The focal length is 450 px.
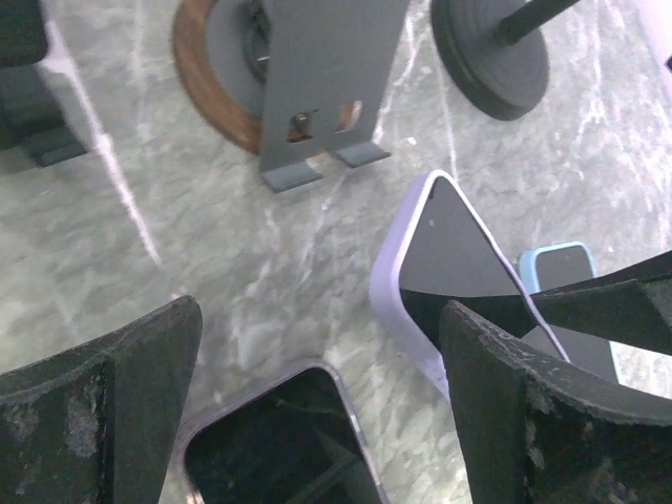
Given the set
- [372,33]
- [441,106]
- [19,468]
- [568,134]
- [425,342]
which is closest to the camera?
[19,468]

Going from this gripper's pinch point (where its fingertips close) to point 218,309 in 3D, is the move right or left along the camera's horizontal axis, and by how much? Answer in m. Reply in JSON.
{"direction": "left", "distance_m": 0.042}

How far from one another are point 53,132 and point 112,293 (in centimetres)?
5.9

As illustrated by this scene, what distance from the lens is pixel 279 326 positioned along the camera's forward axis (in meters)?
0.200

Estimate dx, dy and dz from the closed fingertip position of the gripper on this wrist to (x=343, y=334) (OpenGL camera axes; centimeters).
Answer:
(1.0, -2.1, -6.8)

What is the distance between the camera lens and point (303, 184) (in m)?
0.202

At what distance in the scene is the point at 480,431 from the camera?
0.106 m

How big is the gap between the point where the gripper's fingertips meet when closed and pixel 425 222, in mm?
52

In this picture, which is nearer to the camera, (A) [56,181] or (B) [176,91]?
(A) [56,181]

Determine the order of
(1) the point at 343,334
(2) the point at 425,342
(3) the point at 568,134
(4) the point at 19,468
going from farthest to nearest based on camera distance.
(3) the point at 568,134 → (1) the point at 343,334 → (2) the point at 425,342 → (4) the point at 19,468

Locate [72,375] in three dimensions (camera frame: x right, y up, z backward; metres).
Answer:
(-0.049, -0.023, -0.083)

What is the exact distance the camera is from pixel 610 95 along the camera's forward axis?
0.431 meters

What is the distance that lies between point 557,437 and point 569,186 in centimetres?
33.6

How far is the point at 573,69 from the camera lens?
0.399 m

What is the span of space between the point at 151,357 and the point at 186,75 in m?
0.132

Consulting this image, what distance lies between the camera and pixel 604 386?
8.0 cm

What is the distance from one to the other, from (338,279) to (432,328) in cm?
7.4

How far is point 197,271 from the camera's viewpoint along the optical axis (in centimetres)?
18.5

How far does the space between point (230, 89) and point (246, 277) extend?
8.2cm

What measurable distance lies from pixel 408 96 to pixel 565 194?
0.164 m

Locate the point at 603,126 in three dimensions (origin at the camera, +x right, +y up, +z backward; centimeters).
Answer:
(24.3, 11.4, -41.0)

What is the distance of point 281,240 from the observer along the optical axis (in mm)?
209

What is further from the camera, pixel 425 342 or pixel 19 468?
pixel 425 342

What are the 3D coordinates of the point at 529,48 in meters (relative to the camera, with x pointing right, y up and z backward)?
(0.141, 0.148, -0.329)

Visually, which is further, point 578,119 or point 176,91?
point 578,119

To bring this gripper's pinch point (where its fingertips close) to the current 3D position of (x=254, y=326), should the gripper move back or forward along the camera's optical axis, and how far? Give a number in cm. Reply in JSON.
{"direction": "forward", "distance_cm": 4.5}

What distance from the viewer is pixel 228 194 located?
0.650 feet
